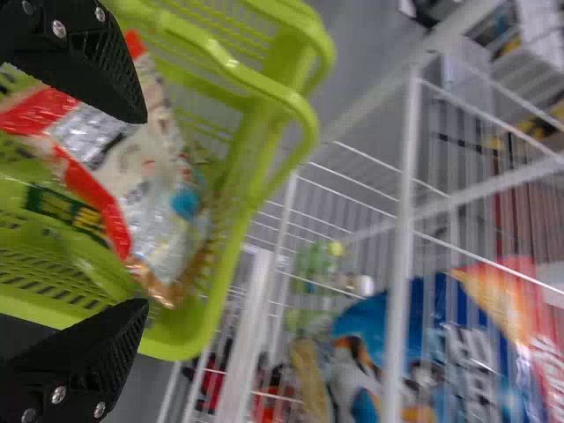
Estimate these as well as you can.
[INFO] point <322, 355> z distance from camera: 17.0 in
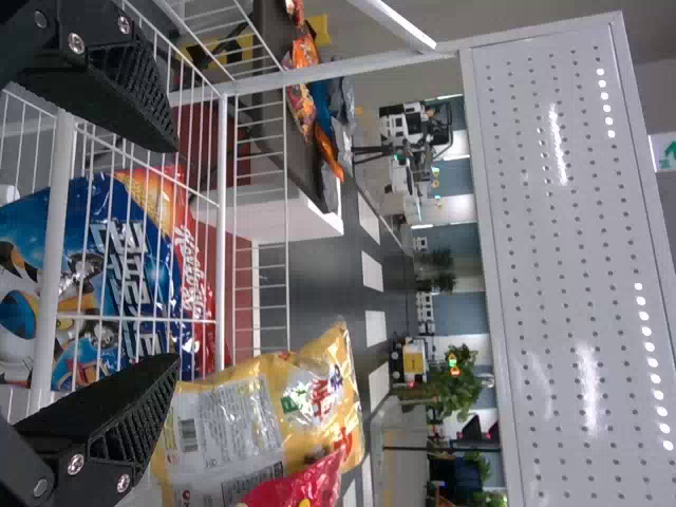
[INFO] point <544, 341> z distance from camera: 17.9 in
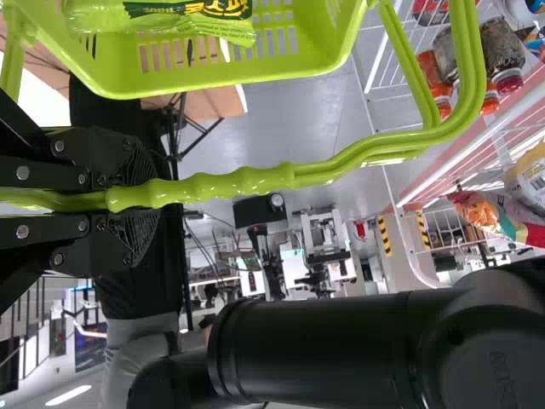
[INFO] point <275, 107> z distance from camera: 82.7 in
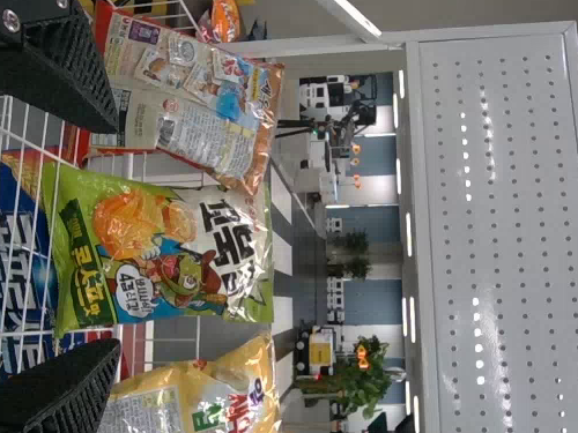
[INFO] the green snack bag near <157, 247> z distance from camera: 17.2 in
